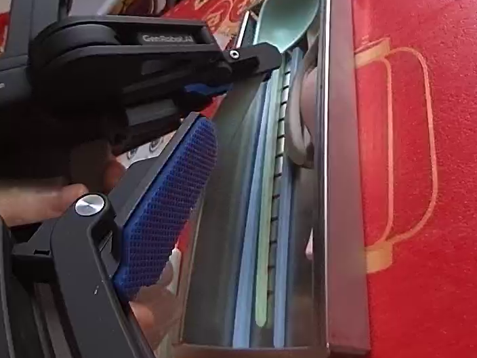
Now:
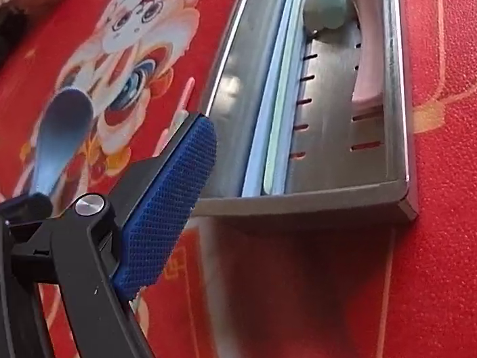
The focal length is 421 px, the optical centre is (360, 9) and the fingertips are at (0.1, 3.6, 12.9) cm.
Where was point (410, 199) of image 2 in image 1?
[351, 345]
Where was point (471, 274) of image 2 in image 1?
out of view
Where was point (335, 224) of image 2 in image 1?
out of view
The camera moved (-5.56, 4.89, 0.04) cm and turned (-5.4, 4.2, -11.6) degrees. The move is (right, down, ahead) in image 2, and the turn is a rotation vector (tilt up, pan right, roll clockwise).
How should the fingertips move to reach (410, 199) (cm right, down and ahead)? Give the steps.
In image 1: (351, 345)
Lens distortion: too large to triangulate
Depth ≈ 13.7 cm
Right of the camera ≈ 1.8 cm
Down from the camera ≈ 6.7 cm
Offset = (right, down, depth) - fingertips = (1.8, 6.7, 13.7) - (0.1, 3.6, 12.9) = (1.7, 3.1, 0.8) cm
Would the fingertips close on that exact spot? no
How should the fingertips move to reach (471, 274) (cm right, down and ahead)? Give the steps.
In image 1: out of view, so can't triangulate
Depth ≈ 12.1 cm
Right of the camera ≈ 3.9 cm
Down from the camera ≈ 9.2 cm
Offset = (right, down, depth) - fingertips = (3.9, 9.2, 12.1) - (0.1, 3.6, 12.9) = (3.8, 5.6, -0.8) cm
Would the fingertips close on that exact spot? no
